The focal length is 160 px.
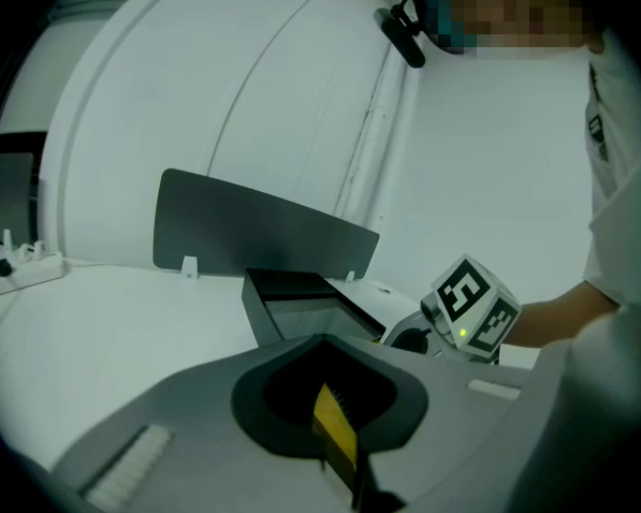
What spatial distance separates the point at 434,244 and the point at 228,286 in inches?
34.82

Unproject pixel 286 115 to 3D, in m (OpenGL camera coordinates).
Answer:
(-0.119, 0.482, -0.442)

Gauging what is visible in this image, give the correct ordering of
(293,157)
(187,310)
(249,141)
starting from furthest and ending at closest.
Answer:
(293,157) > (249,141) > (187,310)

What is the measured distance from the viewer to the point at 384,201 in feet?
2.456

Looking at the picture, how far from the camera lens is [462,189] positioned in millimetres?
615

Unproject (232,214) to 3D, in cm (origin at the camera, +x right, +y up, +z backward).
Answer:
(-21.8, 10.5, -36.6)

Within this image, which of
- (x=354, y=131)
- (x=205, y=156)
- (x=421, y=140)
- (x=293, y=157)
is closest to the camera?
(x=205, y=156)

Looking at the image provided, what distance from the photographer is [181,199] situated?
286mm

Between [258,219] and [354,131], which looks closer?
[258,219]

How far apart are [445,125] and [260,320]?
4.094 feet

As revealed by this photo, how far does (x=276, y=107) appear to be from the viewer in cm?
41.4

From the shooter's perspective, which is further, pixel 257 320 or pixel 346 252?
pixel 346 252

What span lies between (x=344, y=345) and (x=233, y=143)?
1.874ft

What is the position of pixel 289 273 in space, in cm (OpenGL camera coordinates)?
(-7.7, -4.2, -39.7)

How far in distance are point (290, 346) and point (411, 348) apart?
19.5cm

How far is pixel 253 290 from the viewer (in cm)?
27.8

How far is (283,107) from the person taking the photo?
42.7 cm

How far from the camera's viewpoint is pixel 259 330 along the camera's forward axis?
24.6cm

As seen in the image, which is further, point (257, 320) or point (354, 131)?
point (354, 131)

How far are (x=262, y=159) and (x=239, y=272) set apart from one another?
36.4cm

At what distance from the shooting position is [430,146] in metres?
0.708

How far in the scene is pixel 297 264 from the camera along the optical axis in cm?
53.9

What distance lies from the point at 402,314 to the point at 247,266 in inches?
22.19
